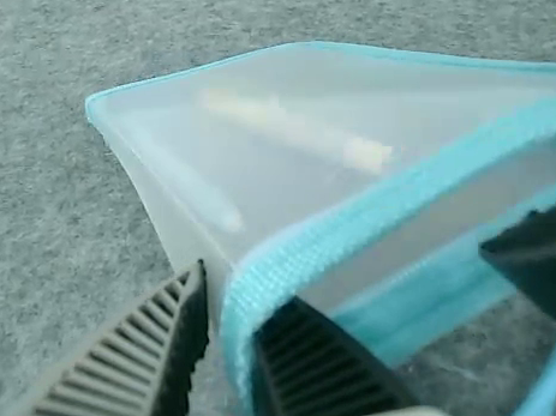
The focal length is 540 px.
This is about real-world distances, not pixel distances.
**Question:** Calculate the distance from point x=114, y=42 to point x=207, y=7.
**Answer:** 6.5 cm

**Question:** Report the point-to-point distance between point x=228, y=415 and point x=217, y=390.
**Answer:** 1.0 cm

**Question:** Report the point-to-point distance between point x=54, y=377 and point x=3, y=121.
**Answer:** 24.4 cm

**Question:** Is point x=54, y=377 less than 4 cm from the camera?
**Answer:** no

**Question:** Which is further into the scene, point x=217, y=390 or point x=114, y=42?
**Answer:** point x=114, y=42

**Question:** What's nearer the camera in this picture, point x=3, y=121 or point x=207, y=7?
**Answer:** point x=3, y=121

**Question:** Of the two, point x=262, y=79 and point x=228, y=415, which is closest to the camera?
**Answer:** point x=228, y=415

